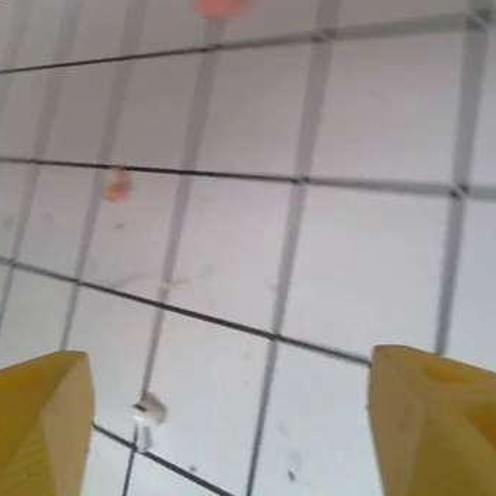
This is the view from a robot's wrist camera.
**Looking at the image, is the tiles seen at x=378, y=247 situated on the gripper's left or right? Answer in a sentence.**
The lateral correction needed for the tiles seen at x=378, y=247 is to the right.

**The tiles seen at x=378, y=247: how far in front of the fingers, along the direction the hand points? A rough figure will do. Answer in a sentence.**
Only counting the approach direction, the tiles seen at x=378, y=247 are forward of the fingertip plane by 21 cm.

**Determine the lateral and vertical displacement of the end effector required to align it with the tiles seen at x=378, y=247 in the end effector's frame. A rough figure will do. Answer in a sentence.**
The sideways and vertical offset from the gripper's axis to the tiles seen at x=378, y=247 is 9 cm right and 12 cm down.

